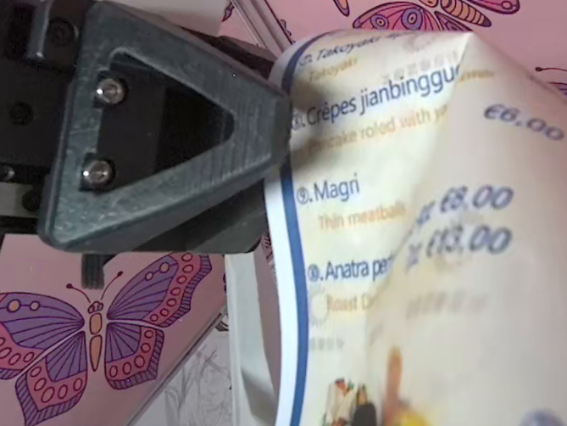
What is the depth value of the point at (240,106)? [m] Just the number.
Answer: 0.142
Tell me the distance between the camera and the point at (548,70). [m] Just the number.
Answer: 0.530
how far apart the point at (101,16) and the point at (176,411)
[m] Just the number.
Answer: 0.589
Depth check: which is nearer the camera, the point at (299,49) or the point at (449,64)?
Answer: point at (449,64)
